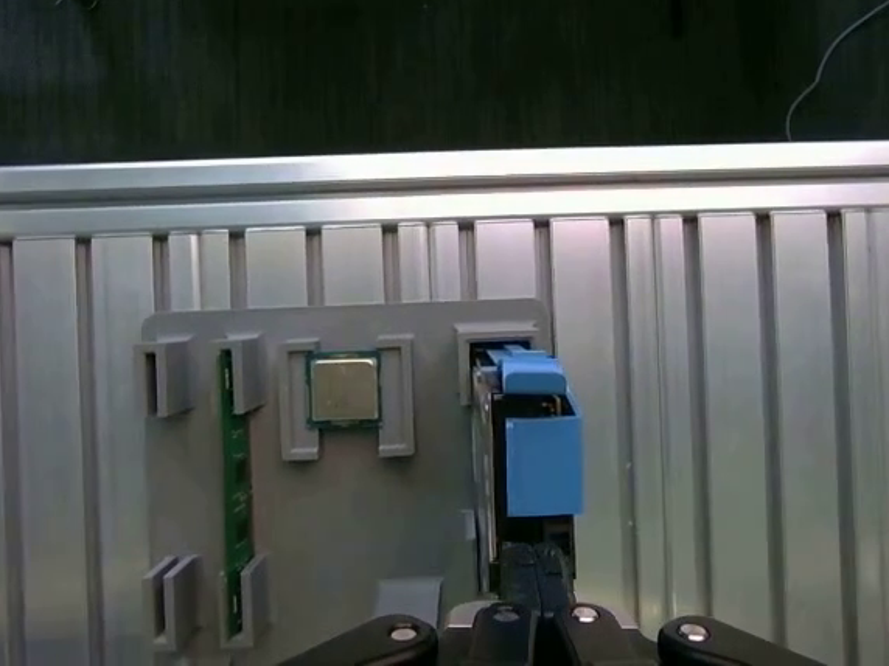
Tell me the width of the square processor chip in the real world. Answer in millimeters.
33 millimetres
ok so the green memory stick and the disk, which one is further away from the camera in this shot
the green memory stick
What is the direct line distance between the green memory stick at pixel (232, 488) and the disk at pixel (530, 435), in millimeters?
188 millimetres
Estimate the distance from the camera to the square processor chip. Answer in millimeters.
297 millimetres
